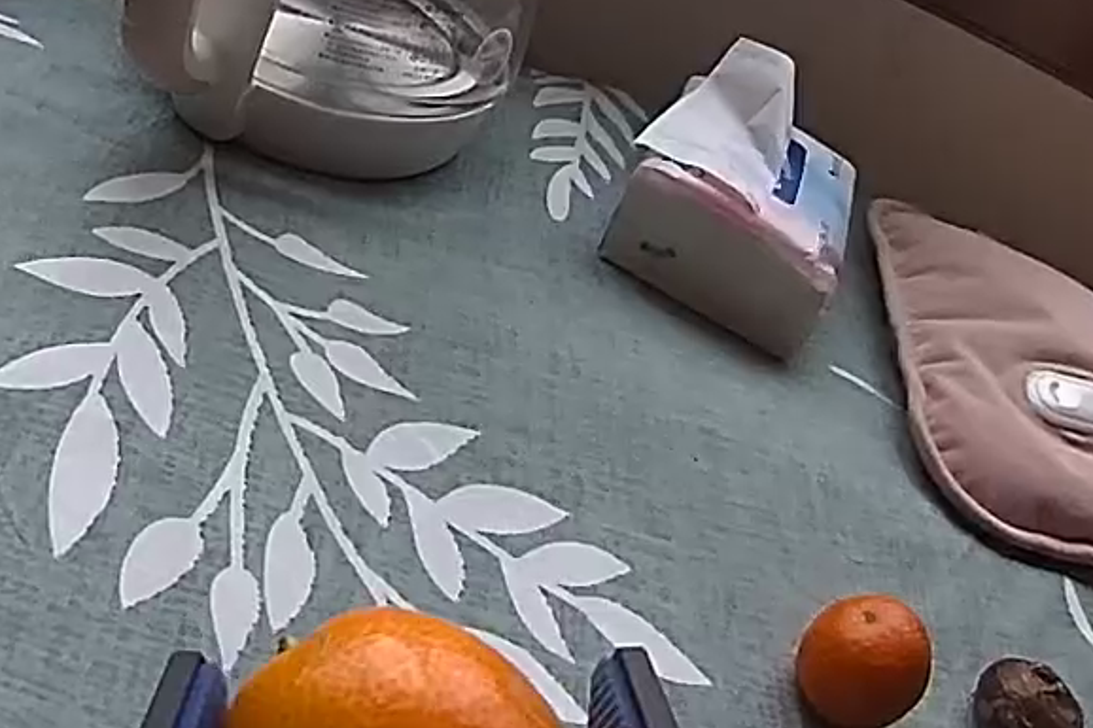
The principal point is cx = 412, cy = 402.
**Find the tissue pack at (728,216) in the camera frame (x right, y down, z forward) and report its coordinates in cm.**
[12.3, -6.5, 43.6]

